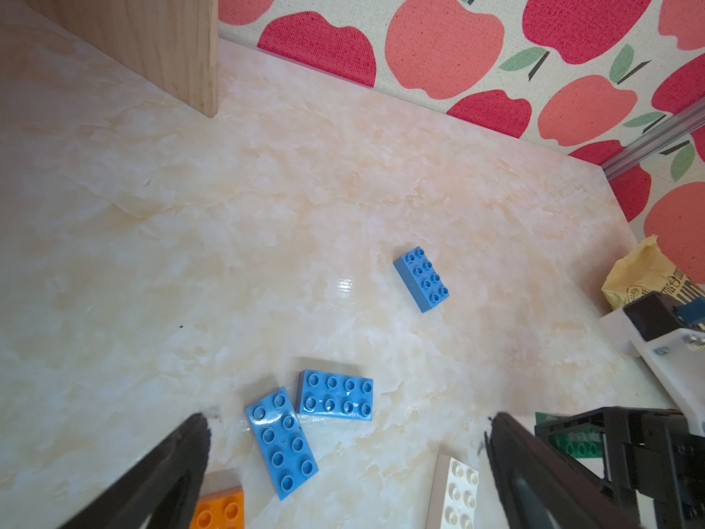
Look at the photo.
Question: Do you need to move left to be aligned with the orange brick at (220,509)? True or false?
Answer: True

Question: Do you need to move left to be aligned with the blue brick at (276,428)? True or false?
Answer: True

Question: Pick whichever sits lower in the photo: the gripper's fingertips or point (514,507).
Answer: Point (514,507)

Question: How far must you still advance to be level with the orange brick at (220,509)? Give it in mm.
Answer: 41 mm

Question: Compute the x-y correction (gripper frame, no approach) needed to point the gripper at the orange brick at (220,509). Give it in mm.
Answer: Left: 87 mm, then down: 138 mm

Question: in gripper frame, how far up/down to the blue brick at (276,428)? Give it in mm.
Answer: Down: 120 mm

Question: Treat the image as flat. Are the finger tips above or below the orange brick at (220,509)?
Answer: Above

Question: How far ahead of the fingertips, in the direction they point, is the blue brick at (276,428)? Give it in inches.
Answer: 3.3 in

